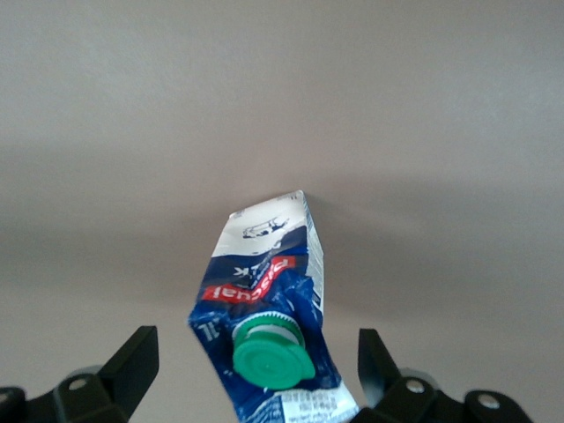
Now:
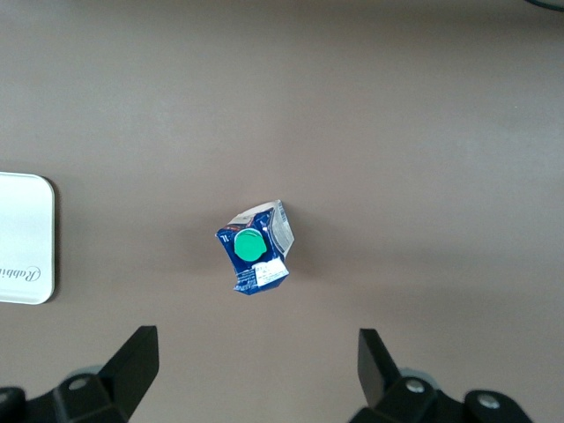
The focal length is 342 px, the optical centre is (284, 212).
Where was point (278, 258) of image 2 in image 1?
[337, 387]
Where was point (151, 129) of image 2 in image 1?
[74, 64]
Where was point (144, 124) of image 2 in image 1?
[62, 54]
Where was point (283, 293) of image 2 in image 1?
hidden
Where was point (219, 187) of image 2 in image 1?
[201, 169]
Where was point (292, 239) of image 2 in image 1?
[321, 255]
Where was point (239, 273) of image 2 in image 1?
[244, 407]
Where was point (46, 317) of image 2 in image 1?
out of view
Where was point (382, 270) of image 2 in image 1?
[457, 302]
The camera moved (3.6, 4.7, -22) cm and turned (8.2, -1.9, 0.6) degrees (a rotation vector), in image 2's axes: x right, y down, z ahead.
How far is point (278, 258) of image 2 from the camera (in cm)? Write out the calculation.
Same point in image 1: (337, 387)
Lens distortion: small
Without the rotation = (337, 387) rotated by (-8.2, 1.9, -0.6) degrees = (356, 455)
Disparity in y = 455 − 258 = 197 px
Pixels from centre = 455 − 212 = 243 px
Depth = (focal length × move down − pixels from centre × move ahead) / disparity = (342 × 4.7 − 243 × (-22)) / 197 = (1607.4 − (-5346)) / 197 = 6953.4 / 197 = 35.3 cm
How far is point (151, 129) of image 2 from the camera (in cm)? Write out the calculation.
Same point in image 1: (74, 64)
Lens distortion: small
Without the rotation = (74, 64) rotated by (-8.2, 1.9, -0.6) degrees = (98, 123)
Disparity in x = 98 − 151 = -53 px
Pixels from centre = 98 − 284 = -186 px
Depth = (focal length × move right − pixels from centre × move ahead) / disparity = (342 × 3.6 − (-186) × (-22)) / (-53) = (1231.2 − 4092) / (-53) = -2860.8 / (-53) = 54.0 cm
